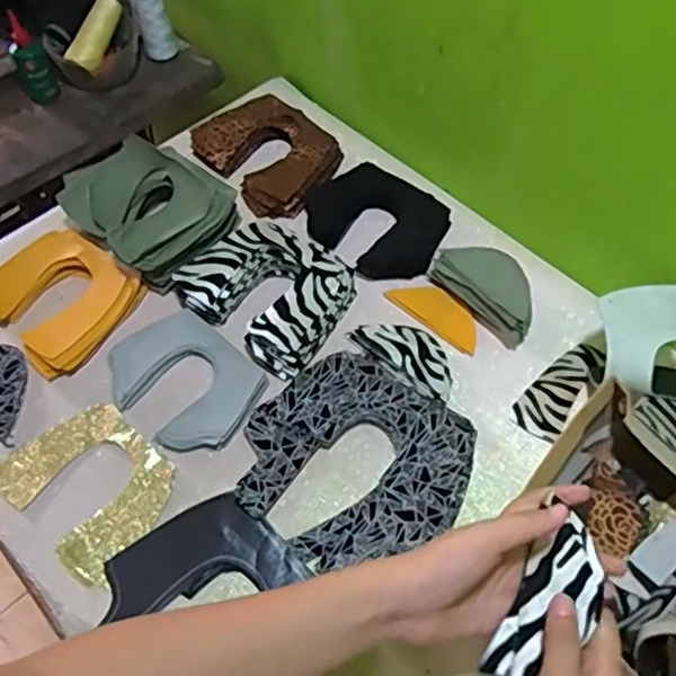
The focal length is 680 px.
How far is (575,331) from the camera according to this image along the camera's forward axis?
2.327 feet

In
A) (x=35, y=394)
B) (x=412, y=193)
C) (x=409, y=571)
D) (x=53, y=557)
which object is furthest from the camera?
(x=412, y=193)

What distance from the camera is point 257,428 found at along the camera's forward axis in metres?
0.64

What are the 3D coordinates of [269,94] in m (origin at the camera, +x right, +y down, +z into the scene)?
(-0.088, -0.315, 0.879)

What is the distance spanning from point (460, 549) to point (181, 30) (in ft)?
3.19

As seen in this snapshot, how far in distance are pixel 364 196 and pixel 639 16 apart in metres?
0.35

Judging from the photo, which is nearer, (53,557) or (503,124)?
(53,557)

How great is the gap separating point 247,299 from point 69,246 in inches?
8.15

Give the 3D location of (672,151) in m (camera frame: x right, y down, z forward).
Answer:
(0.285, -0.159, 0.581)

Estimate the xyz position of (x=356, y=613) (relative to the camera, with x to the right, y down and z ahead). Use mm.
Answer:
(11, 156, 386)

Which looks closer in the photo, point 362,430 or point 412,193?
point 362,430

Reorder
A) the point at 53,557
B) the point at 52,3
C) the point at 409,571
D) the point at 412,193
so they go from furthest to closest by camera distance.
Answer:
the point at 52,3
the point at 412,193
the point at 53,557
the point at 409,571

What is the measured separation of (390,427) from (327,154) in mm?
370

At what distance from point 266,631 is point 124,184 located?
21.18 inches

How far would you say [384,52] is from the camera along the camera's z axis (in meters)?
0.77

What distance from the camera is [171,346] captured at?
68.9 cm

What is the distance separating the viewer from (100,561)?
58.8 cm

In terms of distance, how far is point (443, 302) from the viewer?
0.73m

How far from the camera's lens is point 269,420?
25.15 inches

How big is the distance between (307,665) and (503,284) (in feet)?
1.41

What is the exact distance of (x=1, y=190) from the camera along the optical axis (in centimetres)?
84.5

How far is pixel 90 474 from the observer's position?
630mm

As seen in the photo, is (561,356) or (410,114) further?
(410,114)
